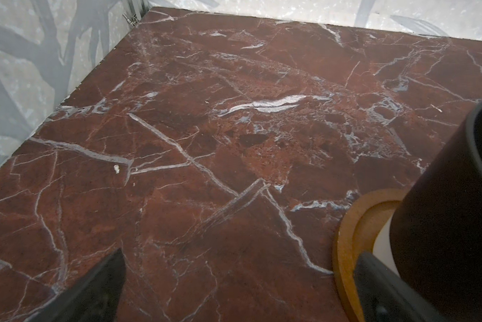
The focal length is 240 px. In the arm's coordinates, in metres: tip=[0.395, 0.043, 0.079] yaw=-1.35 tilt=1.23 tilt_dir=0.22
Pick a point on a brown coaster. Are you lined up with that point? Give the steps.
Brown coaster: pixel (347, 242)
Going straight down, the gripper lands at: (237, 306)
Error right in the image ≈ 0.072 m
Error up in the image ≈ 0.029 m
Image right, in the arm's axes = (cos(yaw), sin(yaw)) = (cos(-1.35), sin(-1.35)) = (0.219, -0.976)
Image up, in the arm's axes = (-sin(yaw), cos(yaw)) = (0.976, 0.219)
Move = error right × image right + error up × image up = 0.072 × (0.219, -0.976) + 0.029 × (0.976, 0.219) = (0.044, -0.064) m
Target = tip + move = (0.395, 0.043) + (0.044, -0.064) = (0.439, -0.021) m
Length of the move = √(0.044² + (-0.064)²) = 0.078 m
Lined up (within 0.02 m)? 0.078 ≥ 0.02, so no
